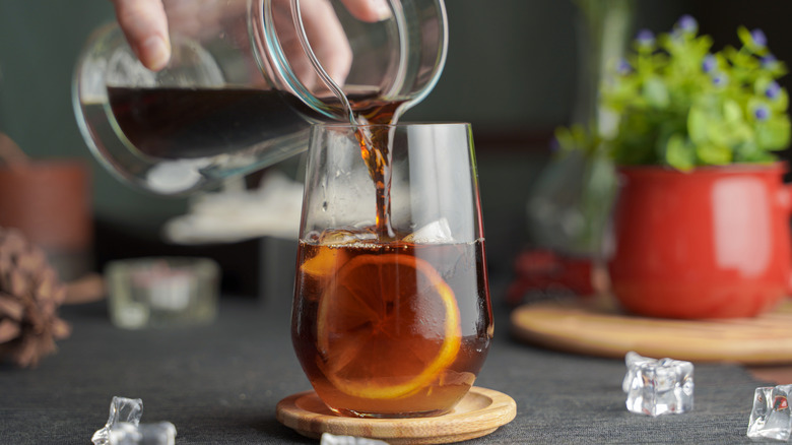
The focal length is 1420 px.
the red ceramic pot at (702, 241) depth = 29.6 inches
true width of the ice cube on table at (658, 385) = 0.9 inches
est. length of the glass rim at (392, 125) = 2.4 inches
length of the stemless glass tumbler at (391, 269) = 4.4 inches
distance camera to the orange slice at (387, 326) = 21.0 inches
